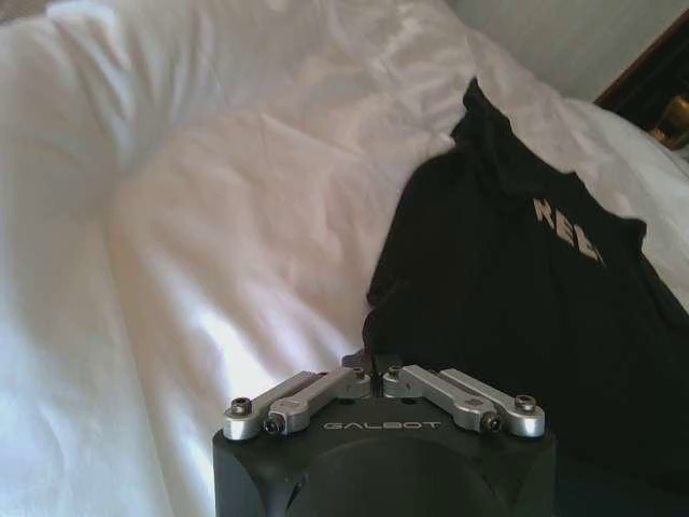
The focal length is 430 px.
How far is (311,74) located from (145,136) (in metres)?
0.245

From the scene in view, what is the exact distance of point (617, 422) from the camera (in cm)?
36.2

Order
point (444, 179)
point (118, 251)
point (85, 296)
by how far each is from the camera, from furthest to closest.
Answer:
1. point (444, 179)
2. point (118, 251)
3. point (85, 296)

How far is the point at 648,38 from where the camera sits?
312.1 cm

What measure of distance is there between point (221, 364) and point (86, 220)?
4.07 inches

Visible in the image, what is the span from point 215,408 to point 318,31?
53.3 centimetres

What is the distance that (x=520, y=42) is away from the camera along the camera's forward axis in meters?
3.243

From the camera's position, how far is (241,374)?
224 mm

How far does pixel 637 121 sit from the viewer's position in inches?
126.36

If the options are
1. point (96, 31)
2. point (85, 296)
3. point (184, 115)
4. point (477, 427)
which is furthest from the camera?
point (184, 115)

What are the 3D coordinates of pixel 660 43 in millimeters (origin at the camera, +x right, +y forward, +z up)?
(2236, 3008, 1573)

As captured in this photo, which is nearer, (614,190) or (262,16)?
(262,16)

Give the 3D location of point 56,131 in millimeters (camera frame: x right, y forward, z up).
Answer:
(-149, 216, 68)

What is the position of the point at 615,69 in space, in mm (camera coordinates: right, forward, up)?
(2090, 3277, 1517)

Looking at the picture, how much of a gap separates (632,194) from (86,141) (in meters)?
1.075

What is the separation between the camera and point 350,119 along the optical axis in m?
0.449

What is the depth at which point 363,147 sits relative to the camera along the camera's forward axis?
0.420m

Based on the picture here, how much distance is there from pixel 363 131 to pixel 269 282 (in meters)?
0.237

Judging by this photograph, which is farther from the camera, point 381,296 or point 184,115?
point 184,115

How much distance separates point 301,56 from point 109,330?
0.410m

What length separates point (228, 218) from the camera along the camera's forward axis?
28.9 centimetres

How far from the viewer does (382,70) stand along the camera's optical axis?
0.650 metres
